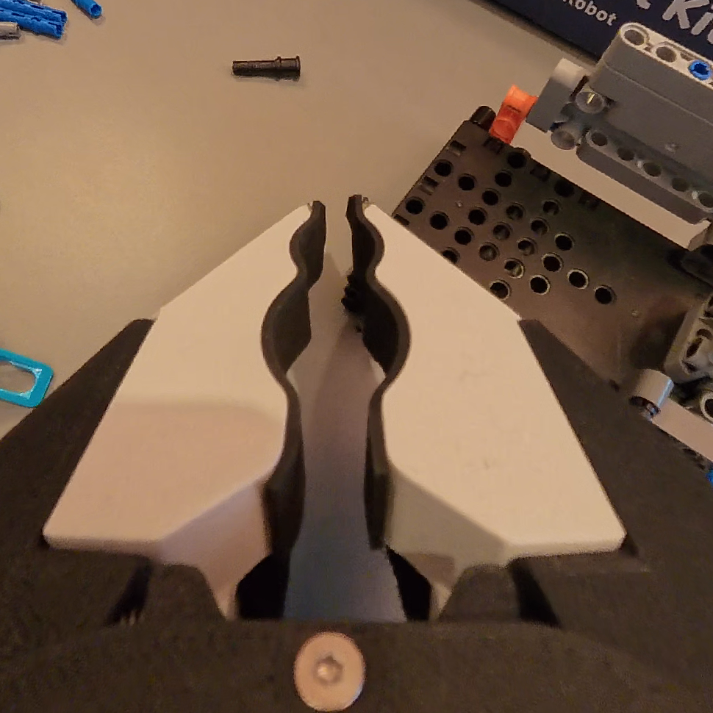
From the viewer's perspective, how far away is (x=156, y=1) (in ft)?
0.66

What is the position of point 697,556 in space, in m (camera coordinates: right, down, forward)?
(0.036, 0.020, 0.068)

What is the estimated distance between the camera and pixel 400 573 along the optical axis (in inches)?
6.35

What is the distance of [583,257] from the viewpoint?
6.54 inches

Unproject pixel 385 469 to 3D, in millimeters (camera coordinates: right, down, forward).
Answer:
(3, 13, 75)

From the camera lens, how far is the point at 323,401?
171 millimetres

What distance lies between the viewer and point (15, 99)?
184 millimetres

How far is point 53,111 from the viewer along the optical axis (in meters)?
0.18

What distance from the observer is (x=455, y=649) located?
5.6cm

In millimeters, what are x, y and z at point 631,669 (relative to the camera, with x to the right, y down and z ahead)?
(23, 25, 56)

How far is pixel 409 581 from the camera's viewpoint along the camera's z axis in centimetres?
16.1

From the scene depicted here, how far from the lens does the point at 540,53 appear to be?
0.21 m
